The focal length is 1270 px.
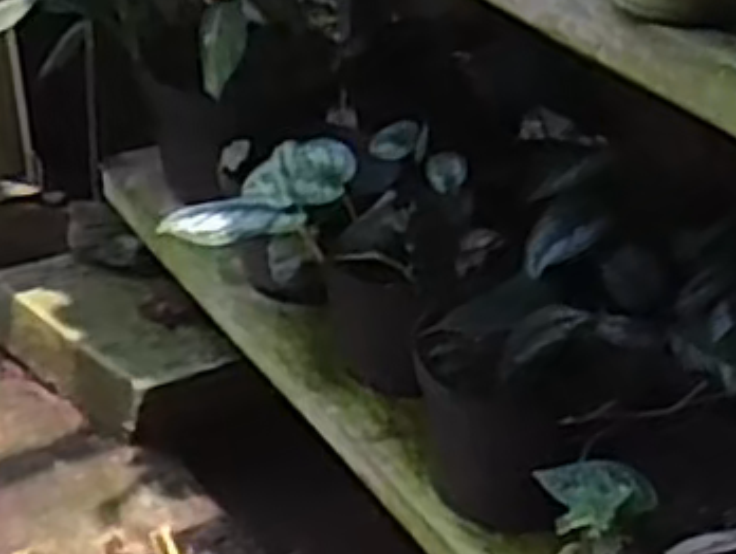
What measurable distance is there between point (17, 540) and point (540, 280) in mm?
520

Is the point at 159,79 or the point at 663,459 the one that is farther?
the point at 159,79

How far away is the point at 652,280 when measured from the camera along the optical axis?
38.57 inches

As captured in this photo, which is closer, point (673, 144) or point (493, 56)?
point (673, 144)

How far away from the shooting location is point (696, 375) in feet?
2.998

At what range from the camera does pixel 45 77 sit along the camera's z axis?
4.456 ft

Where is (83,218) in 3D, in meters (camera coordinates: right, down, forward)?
(-0.307, -0.064, 1.395)

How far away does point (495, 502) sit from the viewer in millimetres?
950

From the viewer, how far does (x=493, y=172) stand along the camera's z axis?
129.2cm

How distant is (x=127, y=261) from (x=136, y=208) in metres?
0.067

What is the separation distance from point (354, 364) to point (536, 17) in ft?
1.684

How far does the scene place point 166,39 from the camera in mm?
1335

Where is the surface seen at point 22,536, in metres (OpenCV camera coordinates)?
(-0.304, 0.228, 1.149)

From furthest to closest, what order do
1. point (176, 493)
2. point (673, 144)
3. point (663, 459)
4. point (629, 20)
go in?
point (176, 493) > point (673, 144) > point (663, 459) > point (629, 20)

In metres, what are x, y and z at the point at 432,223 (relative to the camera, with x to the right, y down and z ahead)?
(0.054, -0.045, 1.049)

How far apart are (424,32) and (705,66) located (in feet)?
2.266

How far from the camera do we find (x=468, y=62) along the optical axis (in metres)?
1.263

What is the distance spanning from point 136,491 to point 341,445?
0.253 meters

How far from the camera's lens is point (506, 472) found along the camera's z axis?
3.096 feet

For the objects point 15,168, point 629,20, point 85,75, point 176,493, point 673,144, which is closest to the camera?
point 629,20

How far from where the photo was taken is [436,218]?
1051 millimetres

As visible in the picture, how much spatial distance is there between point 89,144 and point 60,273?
154mm

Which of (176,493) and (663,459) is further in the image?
(176,493)
